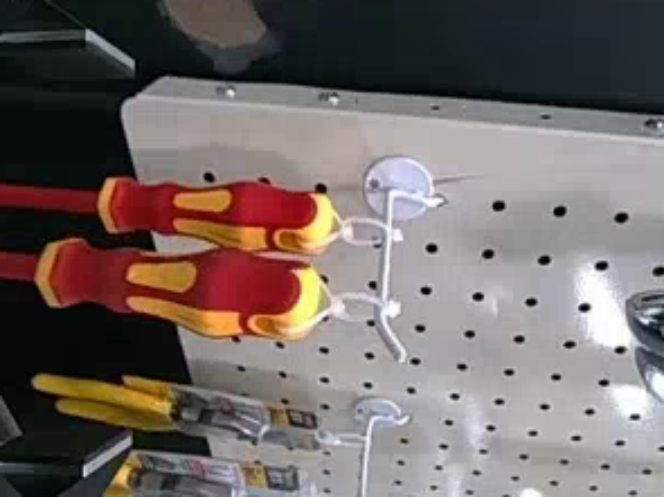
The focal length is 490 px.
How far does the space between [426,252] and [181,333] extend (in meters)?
0.17

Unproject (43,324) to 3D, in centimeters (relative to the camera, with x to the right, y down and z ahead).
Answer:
(-24.0, 6.4, 42.3)

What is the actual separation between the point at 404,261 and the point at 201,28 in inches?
6.36

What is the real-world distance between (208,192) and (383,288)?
86mm

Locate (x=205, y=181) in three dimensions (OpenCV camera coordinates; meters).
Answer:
(-0.064, -0.034, 0.254)

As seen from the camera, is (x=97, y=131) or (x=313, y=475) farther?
(x=313, y=475)

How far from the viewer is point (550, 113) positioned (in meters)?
0.22

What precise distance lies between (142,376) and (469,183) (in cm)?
33.4

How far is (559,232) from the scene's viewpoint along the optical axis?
0.763 ft

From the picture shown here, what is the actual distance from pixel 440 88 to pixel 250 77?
101mm

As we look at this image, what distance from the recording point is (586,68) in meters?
0.23

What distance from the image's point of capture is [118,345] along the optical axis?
415 millimetres

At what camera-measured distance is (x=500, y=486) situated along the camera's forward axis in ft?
1.21

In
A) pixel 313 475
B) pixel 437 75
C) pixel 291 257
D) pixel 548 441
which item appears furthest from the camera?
pixel 313 475

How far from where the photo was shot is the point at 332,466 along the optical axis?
389 millimetres

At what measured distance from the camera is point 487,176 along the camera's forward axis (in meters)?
0.22

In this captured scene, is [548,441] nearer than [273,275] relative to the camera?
No

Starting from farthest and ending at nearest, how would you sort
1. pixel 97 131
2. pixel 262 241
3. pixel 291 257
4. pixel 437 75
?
pixel 97 131 → pixel 291 257 → pixel 437 75 → pixel 262 241

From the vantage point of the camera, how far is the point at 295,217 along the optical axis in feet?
0.65

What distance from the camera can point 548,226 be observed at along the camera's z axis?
0.23 meters

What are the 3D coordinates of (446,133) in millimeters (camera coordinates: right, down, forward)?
(52, -51, 215)

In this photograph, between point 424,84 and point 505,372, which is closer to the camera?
point 424,84

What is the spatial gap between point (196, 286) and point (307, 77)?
144 mm
